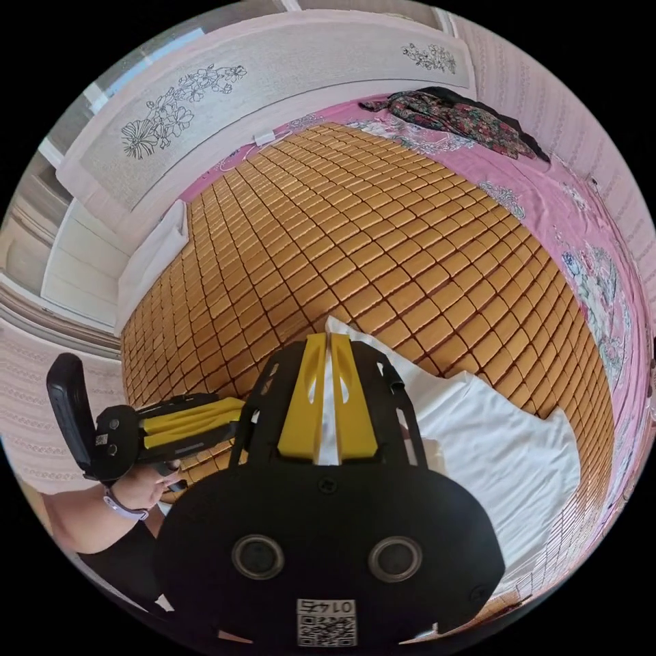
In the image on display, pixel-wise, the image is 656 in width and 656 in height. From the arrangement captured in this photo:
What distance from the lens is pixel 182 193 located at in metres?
0.49

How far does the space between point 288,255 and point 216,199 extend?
37.1 cm

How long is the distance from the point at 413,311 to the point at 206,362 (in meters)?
0.30

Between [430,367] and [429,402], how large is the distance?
0.04m

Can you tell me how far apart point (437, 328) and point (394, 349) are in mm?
59

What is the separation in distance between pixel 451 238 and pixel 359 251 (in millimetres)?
142

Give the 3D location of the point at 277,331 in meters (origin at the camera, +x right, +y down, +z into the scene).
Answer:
(-0.068, -0.002, 0.246)

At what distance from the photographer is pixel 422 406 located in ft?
0.58

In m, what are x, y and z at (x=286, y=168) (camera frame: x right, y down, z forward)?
(-0.104, -0.404, 0.361)

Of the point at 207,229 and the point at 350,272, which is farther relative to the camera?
the point at 207,229

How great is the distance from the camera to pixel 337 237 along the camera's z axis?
0.875 ft

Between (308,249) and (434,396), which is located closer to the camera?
(434,396)

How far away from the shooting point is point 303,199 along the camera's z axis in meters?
0.31

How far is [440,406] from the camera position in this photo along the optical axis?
173 mm

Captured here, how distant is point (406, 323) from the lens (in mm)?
213

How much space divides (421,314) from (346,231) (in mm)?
164

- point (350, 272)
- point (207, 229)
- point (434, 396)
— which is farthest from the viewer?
point (207, 229)

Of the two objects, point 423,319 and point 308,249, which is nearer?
point 423,319

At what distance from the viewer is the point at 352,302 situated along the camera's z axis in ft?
0.77

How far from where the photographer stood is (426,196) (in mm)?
258

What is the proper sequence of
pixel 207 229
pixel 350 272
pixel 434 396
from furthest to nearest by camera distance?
1. pixel 207 229
2. pixel 350 272
3. pixel 434 396

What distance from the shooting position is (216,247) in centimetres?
32.8

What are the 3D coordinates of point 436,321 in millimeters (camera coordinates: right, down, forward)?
(128, -14, 206)
